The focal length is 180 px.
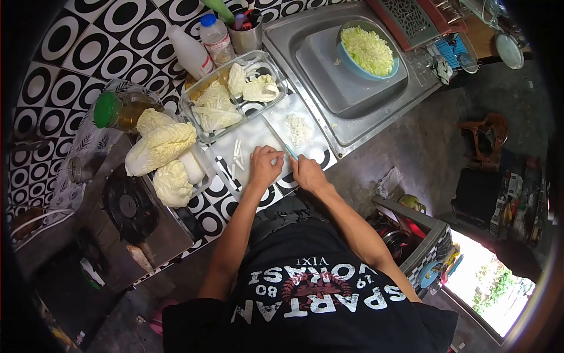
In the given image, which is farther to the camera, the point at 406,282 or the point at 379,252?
the point at 379,252

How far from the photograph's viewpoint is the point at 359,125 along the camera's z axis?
0.532 m

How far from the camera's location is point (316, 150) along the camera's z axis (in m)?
0.535

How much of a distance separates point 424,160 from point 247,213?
188.0cm

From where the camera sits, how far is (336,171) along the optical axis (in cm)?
142.2

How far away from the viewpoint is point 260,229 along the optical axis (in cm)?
45.6

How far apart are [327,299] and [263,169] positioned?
33.1cm

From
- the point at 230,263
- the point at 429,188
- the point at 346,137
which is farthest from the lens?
the point at 429,188

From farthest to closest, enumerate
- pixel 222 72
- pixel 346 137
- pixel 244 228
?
pixel 346 137 > pixel 222 72 > pixel 244 228

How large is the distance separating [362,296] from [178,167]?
0.445m

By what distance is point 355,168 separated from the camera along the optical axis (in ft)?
4.645

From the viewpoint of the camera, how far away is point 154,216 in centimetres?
39.1

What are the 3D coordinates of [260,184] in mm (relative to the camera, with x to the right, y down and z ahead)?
(-55, 17, 447)

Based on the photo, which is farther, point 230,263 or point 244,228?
point 244,228

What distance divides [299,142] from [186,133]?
313 millimetres

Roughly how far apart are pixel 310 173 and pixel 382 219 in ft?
4.090

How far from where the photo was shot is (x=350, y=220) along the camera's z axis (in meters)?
0.383

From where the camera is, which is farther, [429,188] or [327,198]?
[429,188]

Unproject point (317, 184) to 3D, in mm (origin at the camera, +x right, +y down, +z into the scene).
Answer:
(83, 18, 435)

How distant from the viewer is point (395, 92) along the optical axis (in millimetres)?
605

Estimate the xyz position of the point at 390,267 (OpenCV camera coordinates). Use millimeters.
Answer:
(219, 183, 288)

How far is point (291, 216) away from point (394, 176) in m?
1.426

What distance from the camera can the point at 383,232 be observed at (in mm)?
1347
